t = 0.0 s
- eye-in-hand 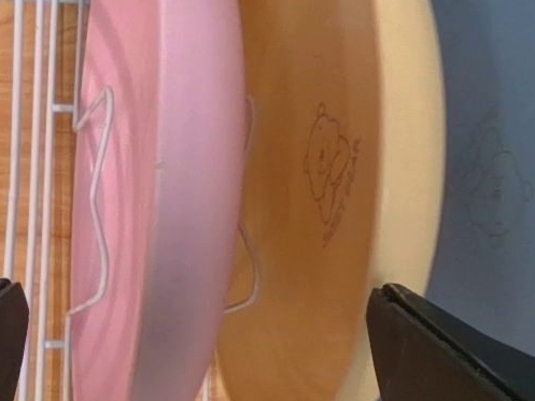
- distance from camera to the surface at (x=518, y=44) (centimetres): 24.7
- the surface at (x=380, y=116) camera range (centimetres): 15.9
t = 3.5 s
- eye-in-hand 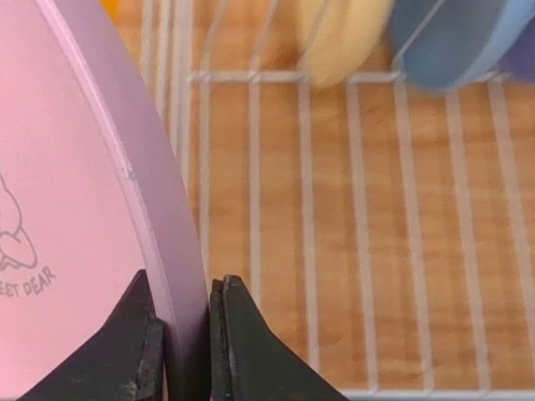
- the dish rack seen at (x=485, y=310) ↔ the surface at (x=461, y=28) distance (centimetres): 15.9
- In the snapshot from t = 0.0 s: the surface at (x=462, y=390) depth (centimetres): 9.6
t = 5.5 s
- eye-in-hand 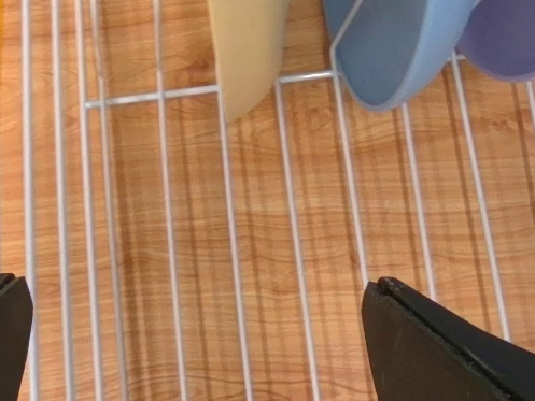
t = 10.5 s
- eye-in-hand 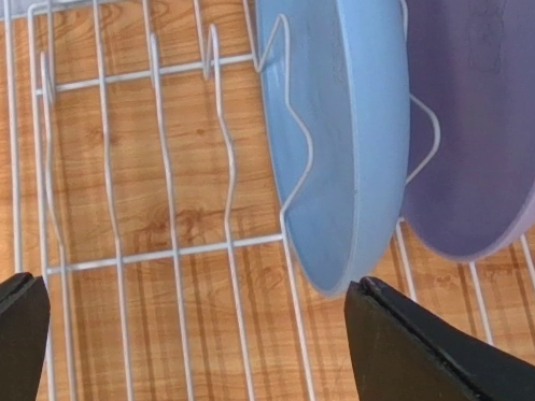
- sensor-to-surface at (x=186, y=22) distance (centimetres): 42.0
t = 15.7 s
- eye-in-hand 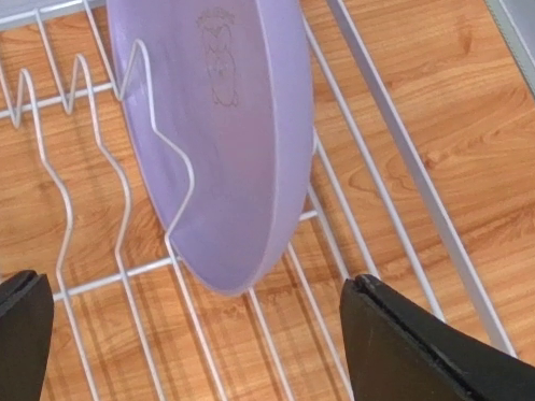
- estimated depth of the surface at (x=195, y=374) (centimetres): 35.6
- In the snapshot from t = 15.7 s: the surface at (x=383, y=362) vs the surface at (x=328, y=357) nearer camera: surface at (x=383, y=362)
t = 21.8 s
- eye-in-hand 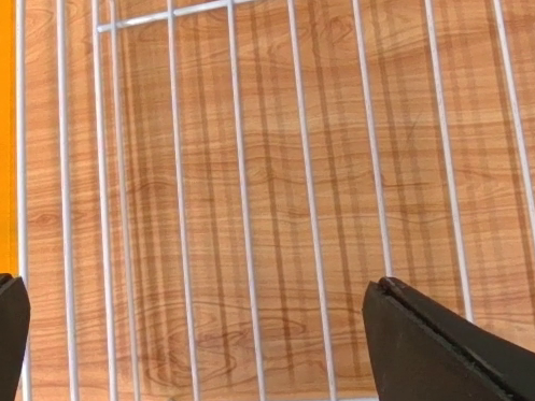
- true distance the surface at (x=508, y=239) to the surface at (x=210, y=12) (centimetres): 18.1
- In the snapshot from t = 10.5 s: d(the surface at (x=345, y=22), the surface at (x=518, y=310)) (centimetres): 22.4
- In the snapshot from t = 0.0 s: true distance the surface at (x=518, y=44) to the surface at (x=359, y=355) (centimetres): 13.8
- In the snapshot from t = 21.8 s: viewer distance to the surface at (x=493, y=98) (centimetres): 32.1
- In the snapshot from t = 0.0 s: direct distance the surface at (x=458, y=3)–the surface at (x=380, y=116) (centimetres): 13.2
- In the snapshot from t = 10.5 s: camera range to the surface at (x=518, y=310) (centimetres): 37.3
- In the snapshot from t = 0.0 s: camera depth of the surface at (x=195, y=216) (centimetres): 14.9
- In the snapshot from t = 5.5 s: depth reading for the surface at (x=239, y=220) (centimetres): 35.9
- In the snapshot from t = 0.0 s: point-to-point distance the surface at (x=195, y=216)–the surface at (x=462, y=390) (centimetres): 7.1
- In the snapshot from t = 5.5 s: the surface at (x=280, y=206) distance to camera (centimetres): 36.0
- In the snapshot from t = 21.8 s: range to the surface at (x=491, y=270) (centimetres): 31.3
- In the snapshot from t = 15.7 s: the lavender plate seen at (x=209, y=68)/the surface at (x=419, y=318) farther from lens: lavender plate seen at (x=209, y=68)
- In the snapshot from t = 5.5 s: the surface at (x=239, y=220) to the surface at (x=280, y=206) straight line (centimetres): 2.2
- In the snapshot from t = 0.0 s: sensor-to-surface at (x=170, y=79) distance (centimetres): 14.7
